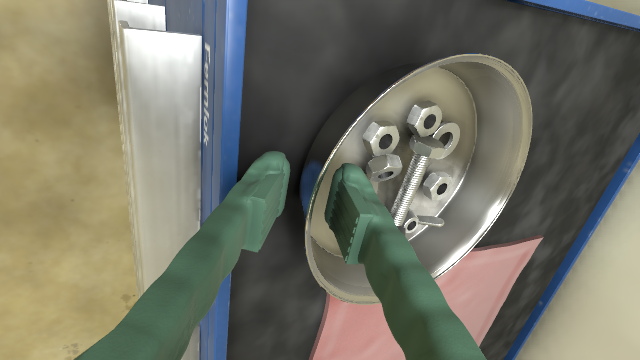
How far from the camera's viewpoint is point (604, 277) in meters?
0.437

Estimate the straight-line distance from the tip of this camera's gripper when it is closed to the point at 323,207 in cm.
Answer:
2.8

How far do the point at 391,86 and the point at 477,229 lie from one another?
0.143 m

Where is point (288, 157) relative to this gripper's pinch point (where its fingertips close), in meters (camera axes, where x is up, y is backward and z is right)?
(0.016, -0.012, -0.011)

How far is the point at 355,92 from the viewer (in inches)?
6.71

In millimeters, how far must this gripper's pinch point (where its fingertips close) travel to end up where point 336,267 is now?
64

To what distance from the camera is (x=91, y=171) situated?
1.056 meters

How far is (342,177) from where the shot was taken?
0.534 ft

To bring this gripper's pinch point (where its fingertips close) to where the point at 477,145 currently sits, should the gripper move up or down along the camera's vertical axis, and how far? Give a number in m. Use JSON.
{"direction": "up", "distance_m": 0.027}

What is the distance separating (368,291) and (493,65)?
0.142 m

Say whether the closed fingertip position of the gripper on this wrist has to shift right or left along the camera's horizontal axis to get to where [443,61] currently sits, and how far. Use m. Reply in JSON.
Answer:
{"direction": "right", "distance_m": 0.059}

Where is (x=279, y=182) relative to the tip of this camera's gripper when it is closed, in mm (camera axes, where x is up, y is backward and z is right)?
(3, 24, -11)

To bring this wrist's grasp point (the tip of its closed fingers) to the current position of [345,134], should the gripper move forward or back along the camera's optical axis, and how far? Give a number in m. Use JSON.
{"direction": "back", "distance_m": 0.032}

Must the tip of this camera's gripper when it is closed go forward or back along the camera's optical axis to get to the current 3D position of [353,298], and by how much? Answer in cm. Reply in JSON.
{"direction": "forward", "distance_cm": 3.1}

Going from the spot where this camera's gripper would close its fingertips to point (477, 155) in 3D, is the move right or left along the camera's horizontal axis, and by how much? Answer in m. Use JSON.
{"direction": "right", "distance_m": 0.111}

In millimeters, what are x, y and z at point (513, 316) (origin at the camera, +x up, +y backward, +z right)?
(-182, -480, 259)

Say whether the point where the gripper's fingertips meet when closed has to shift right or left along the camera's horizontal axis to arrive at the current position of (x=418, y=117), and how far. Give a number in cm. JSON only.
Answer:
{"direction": "right", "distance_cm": 5.8}

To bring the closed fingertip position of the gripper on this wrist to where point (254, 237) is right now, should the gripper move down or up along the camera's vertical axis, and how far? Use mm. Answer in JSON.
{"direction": "down", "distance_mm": 19}

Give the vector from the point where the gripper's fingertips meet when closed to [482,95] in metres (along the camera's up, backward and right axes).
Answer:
(0.053, -0.031, 0.100)

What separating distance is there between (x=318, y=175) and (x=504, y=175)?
0.143m
